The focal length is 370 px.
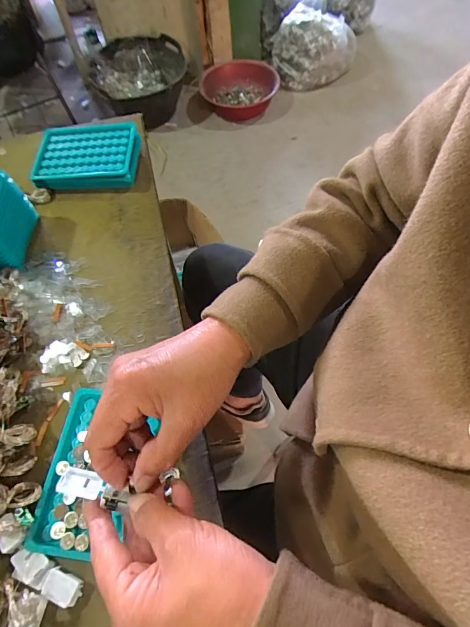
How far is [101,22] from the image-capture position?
65.43 inches

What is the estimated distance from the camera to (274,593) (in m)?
0.179

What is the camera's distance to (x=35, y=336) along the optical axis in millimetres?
378

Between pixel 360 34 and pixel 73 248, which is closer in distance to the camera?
pixel 73 248

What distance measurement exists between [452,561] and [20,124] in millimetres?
2030

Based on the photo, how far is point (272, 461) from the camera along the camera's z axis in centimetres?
95.5

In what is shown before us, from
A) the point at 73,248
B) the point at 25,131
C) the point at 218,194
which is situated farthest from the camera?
the point at 25,131

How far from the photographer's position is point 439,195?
0.601 feet

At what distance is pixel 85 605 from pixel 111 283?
28.7cm

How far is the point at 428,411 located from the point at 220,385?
126 millimetres

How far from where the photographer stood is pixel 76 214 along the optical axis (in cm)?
46.1

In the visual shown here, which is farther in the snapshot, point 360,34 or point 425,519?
point 360,34

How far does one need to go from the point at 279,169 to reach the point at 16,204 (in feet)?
4.408

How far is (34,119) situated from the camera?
1.637 meters

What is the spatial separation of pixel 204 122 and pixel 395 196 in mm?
1605

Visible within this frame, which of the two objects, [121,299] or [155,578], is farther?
[121,299]

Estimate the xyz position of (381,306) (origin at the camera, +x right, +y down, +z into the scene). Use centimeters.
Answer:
(10.1, -0.5, 25.4)

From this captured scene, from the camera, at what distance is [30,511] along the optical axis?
0.956 feet

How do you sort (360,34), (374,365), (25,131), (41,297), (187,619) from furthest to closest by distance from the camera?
(360,34)
(25,131)
(41,297)
(374,365)
(187,619)

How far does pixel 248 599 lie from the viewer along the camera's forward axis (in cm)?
17.8

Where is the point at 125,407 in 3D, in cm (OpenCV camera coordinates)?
(-6.8, 5.8, 22.7)

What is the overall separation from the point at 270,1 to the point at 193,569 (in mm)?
2239

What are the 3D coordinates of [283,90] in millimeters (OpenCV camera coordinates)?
(223, -1032, 1709)
